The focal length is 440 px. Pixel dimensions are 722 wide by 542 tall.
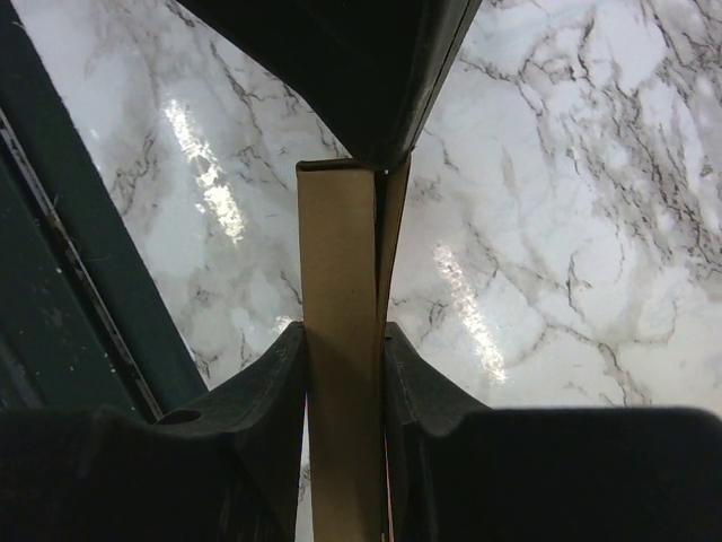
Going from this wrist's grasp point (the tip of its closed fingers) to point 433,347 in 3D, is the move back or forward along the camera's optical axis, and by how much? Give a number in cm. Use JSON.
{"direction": "forward", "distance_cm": 7.8}

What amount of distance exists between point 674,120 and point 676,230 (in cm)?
5.4

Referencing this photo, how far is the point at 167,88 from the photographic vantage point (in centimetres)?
20.8

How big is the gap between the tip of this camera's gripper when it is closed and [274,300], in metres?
0.082

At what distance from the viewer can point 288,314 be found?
0.223 metres

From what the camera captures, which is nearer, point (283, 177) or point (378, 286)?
point (378, 286)

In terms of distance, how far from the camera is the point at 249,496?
66mm

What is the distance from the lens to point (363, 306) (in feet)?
0.433

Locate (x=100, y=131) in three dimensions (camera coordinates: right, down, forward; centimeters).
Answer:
(-12.6, -6.8, 21.0)

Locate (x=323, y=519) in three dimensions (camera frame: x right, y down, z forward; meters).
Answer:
(-0.014, 0.083, 0.148)

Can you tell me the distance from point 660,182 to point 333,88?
198 millimetres

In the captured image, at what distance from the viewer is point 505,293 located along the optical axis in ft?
0.734

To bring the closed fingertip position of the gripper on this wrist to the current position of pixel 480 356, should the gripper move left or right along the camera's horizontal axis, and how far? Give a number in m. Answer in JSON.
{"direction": "right", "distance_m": 0.066}

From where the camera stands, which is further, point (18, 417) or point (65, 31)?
point (65, 31)

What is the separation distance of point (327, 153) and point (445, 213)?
64mm

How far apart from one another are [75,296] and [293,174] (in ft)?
0.416

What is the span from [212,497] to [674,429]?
5.1cm

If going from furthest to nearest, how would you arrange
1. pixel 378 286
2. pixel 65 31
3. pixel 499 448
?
pixel 65 31 → pixel 378 286 → pixel 499 448

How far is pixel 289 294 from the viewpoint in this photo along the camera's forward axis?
22.1 cm

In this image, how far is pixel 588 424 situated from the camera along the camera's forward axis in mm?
33

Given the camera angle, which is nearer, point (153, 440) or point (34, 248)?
point (153, 440)

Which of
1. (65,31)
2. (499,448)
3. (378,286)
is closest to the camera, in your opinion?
(499,448)

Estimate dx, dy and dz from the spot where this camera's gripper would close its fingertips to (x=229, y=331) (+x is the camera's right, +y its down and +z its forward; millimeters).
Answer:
(-62, 10, 74)

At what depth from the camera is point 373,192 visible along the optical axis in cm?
12.5

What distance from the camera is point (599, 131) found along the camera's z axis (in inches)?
8.46

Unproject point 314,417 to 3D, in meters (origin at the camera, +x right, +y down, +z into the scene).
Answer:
(-0.016, 0.046, 0.143)

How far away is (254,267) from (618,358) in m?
0.194
